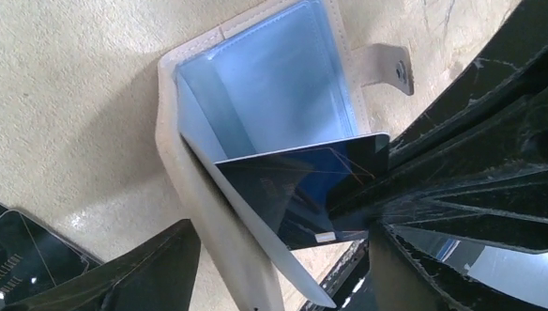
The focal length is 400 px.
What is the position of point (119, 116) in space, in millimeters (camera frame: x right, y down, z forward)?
(-58, -15, 158)

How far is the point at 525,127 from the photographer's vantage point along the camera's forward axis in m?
0.096

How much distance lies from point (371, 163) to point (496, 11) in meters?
0.203

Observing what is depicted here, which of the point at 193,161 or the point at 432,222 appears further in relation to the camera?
the point at 432,222

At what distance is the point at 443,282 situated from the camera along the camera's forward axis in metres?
0.084

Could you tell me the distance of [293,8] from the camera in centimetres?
18.1

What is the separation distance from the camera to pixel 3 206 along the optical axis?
14.7 centimetres

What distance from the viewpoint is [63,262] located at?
0.162 meters

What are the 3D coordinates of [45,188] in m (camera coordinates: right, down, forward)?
(-0.083, 0.012, 0.153)

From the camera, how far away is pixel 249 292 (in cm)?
12.3

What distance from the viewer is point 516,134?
0.321ft

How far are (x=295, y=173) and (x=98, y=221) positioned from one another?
0.289 feet

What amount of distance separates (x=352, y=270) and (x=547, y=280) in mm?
327

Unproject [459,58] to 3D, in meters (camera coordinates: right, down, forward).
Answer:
(0.121, -0.063, 0.254)

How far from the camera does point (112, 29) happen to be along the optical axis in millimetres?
148

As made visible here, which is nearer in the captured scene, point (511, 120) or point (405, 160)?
point (511, 120)

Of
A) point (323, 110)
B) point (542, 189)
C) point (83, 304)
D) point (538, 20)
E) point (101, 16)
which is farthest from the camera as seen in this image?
point (323, 110)

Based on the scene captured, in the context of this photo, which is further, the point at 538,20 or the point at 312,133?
the point at 312,133

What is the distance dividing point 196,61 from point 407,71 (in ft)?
0.341

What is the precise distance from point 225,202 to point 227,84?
70 mm

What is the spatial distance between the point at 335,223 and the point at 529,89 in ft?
0.255

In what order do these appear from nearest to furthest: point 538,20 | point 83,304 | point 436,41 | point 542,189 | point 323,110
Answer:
point 83,304, point 538,20, point 542,189, point 323,110, point 436,41

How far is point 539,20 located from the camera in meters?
0.096
